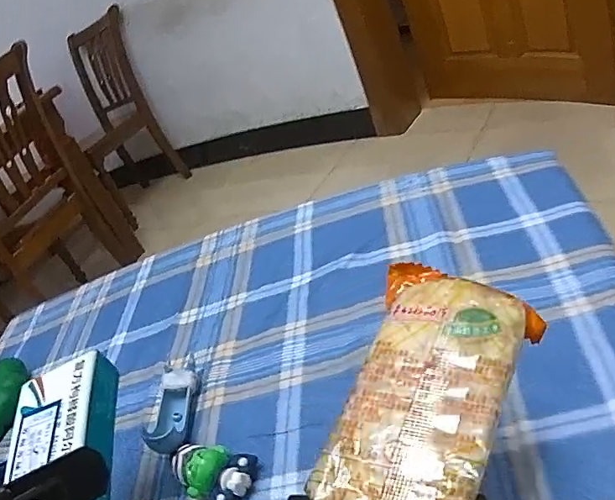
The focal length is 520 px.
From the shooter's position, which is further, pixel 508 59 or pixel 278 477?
pixel 508 59

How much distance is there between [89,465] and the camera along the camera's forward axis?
0.513ft

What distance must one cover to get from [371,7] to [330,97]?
399mm

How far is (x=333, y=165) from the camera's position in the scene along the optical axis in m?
1.909

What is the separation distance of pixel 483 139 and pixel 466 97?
41.1 centimetres

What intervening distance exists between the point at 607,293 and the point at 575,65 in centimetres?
177.2

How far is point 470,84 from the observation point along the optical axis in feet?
6.429

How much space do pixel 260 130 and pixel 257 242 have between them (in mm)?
1894

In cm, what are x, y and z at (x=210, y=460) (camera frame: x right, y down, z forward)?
(-4.7, 9.4, 22.1)

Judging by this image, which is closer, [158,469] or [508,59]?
[158,469]

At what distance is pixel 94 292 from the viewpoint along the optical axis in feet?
1.538

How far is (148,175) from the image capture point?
8.713 feet

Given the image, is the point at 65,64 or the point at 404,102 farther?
the point at 65,64

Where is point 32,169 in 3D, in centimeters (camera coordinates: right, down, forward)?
(-84.7, -29.3, 142.7)

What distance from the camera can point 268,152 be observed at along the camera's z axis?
2.280 metres

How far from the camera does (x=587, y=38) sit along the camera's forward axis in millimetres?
1535

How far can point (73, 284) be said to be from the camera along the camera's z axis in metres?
1.986
